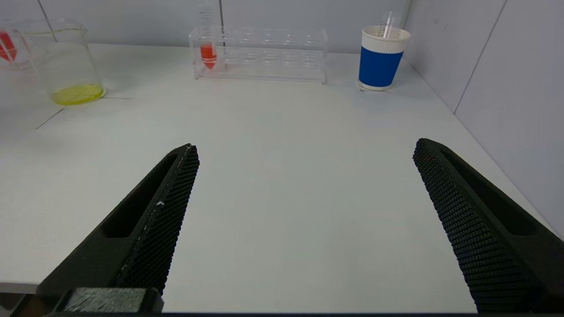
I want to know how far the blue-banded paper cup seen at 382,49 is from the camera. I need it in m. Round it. Its depth is about 0.45 metres.
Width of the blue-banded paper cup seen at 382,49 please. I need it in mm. Close to 63 millimetres.
